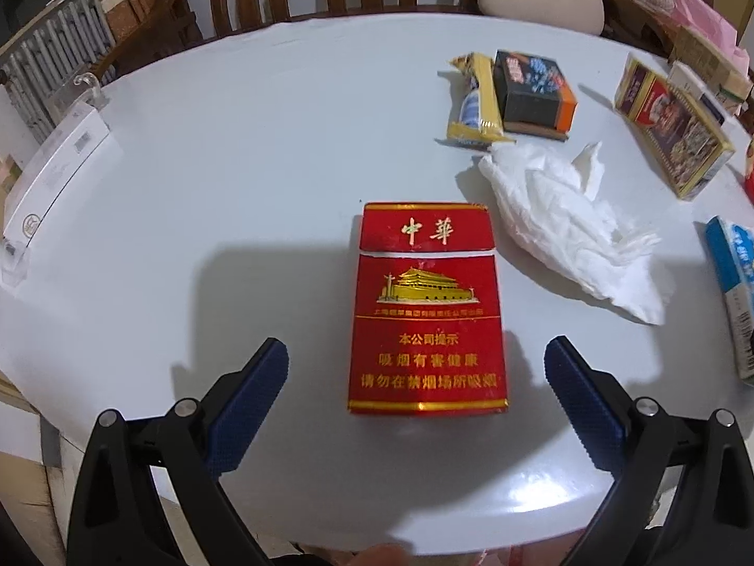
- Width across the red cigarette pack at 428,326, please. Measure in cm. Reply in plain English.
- My estimate is 5.4 cm.
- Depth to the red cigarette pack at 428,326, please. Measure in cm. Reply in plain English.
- It's about 11.3 cm away.
